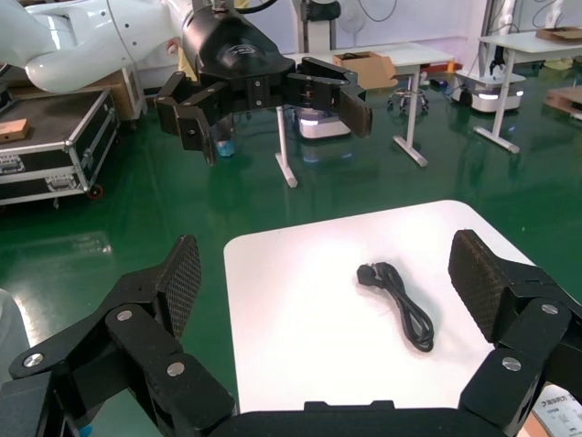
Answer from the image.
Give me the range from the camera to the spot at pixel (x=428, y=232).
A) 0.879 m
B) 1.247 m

A)

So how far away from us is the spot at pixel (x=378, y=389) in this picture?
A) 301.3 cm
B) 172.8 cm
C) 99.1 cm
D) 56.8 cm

D)

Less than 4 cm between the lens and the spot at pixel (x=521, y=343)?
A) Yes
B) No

B)

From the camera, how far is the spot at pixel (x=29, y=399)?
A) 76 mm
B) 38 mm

A)

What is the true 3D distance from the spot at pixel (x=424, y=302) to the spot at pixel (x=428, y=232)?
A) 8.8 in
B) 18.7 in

A)

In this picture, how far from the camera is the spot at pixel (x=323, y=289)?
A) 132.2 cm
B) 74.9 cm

B)

